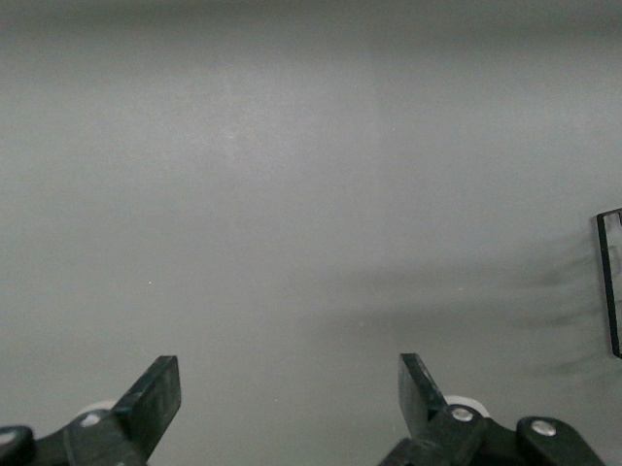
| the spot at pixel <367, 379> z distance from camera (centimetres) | 58.7 |
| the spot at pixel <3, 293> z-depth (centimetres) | 58.2 |
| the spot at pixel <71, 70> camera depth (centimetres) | 53.5 |
